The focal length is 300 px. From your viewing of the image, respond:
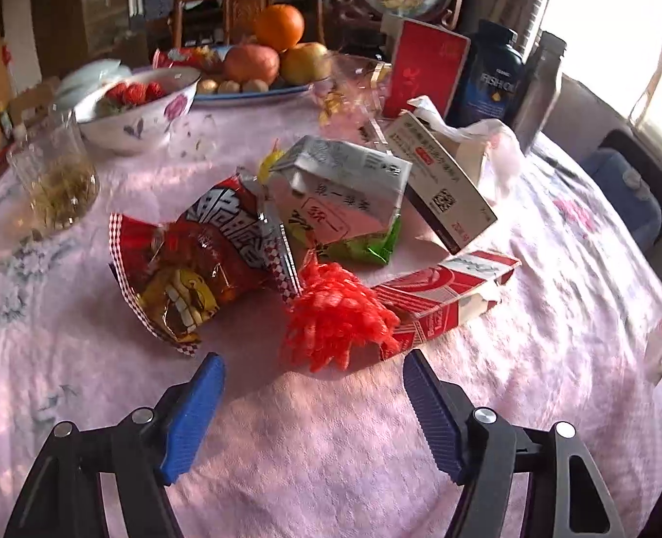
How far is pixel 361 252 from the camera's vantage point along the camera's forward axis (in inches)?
7.01

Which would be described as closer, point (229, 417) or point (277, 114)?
point (229, 417)

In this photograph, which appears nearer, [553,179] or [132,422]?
[132,422]

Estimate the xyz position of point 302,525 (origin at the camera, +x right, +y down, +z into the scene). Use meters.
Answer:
(-0.011, 0.115, 0.098)

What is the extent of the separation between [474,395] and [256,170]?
0.770 ft

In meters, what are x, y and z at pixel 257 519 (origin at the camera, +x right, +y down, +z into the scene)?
(-0.031, 0.112, 0.096)

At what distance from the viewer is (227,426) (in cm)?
12.2

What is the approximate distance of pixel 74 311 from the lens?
138mm

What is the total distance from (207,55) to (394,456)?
1.784 feet

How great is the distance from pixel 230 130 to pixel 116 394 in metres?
0.270

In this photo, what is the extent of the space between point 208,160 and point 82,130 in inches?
5.58

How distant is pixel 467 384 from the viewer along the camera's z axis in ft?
0.499

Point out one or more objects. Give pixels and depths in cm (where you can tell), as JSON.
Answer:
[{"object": "white box", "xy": [442, 181], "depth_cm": 19.3}, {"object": "red carton", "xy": [447, 293], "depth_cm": 14.8}, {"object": "red snack bag", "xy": [199, 259], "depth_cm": 14.3}, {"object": "glass", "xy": [55, 181]}, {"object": "red mesh net", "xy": [335, 315]}, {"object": "grey-white milk carton", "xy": [345, 196], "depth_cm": 14.0}]

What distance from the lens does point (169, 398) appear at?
78 mm

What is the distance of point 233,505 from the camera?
0.098m

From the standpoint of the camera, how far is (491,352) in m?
0.167

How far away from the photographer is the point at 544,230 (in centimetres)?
25.9

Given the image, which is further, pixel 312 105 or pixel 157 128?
pixel 312 105
